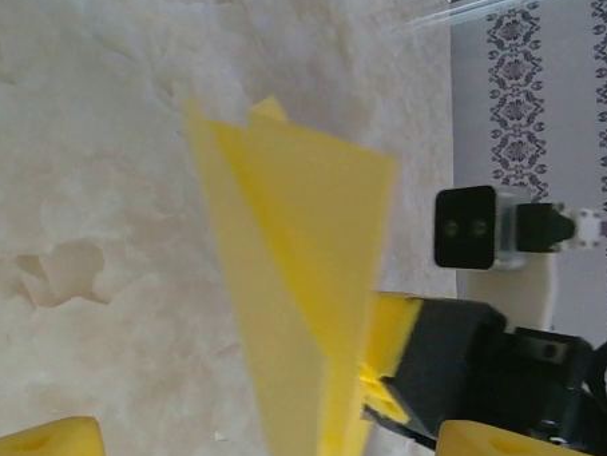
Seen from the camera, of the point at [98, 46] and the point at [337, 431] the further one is the point at [98, 46].
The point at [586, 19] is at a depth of seven hundred forty-nine millimetres.
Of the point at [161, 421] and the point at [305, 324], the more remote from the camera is the point at [161, 421].
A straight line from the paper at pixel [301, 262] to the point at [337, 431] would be fifty-nine millimetres long.
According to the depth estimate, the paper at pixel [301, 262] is one hundred sixty-four millimetres from the camera.
